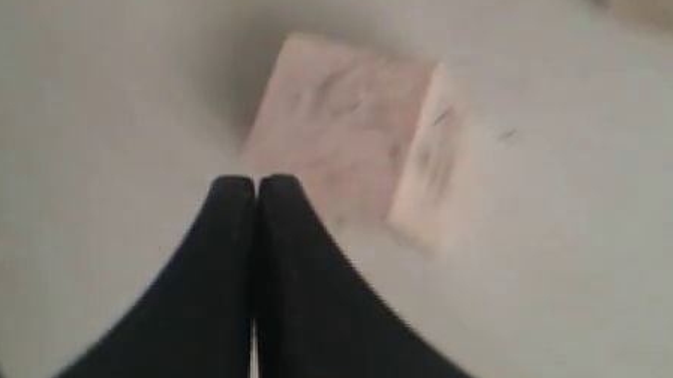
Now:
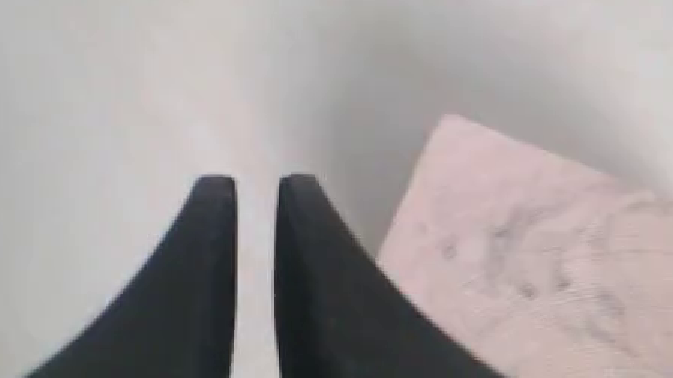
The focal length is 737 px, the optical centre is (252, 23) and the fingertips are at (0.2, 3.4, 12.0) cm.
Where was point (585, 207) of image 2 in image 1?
[363, 67]
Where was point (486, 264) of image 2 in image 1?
[315, 104]
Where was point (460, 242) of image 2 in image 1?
[301, 96]
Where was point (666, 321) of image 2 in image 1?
[405, 113]
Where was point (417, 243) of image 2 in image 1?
[279, 100]
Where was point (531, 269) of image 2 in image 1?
[338, 102]
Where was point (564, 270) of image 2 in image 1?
[354, 99]
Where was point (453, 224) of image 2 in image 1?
[297, 87]
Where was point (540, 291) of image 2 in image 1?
[343, 112]
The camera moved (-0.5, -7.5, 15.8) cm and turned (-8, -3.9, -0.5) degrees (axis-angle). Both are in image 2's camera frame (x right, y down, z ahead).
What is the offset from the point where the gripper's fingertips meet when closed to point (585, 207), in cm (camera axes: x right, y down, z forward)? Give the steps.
In image 1: (363, 67)
Lens distortion: small
With the camera's turn undone = (363, 67) rotated by (8, 3.9, 0.5) degrees = (415, -35)
Parallax in y = -35 − 207 = -242 px
Pixels from centre = -35 − 23 = -58 px
Depth = (focal length × move down − pixels from centre × move ahead) ÷ parallax = (737 × (-7.5) − (-58) × 15.8) ÷ (-242) = (-5527.5 − (-916.4)) ÷ (-242) = -4611.1 ÷ (-242) = 19.1 cm
Right of the camera = (x − centre x) × depth ÷ focal length = (585 − 252) × 19.1 ÷ 737 = 8.6 cm
Down from the camera = (y − centre y) × depth ÷ focal length = (207 − 23) × 19.1 ÷ 737 = 4.8 cm
Offset = (right, down, depth) − fingertips = (8.6, 4.8, 19.1) − (0.2, 3.4, 12.0) = (8.4, 1.4, 7.1) cm
Between the fingers? no
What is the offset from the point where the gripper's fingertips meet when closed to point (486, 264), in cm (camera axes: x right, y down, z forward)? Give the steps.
In image 1: (315, 104)
Lens distortion: small
With the camera's turn undone = (315, 104) rotated by (8, 3.9, 0.5) degrees = (365, 2)
Parallax in y = 2 − 264 = -262 px
Pixels from centre = 2 − 23 = -21 px
Depth = (focal length × move down − pixels from centre × move ahead) ÷ parallax = (737 × (-7.5) − (-21) × 15.8) ÷ (-262) = (-5527.5 − (-331.8)) ÷ (-262) = -5195.7 ÷ (-262) = 19.8 cm
Right of the camera = (x − centre x) × depth ÷ focal length = (486 − 252) × 19.8 ÷ 737 = 6.3 cm
Down from the camera = (y − centre y) × depth ÷ focal length = (264 − 23) × 19.8 ÷ 737 = 6.5 cm
Offset = (right, down, depth) − fingertips = (6.3, 6.5, 19.8) − (0.2, 3.4, 12.0) = (6.1, 3.1, 7.8) cm
Between the fingers? no
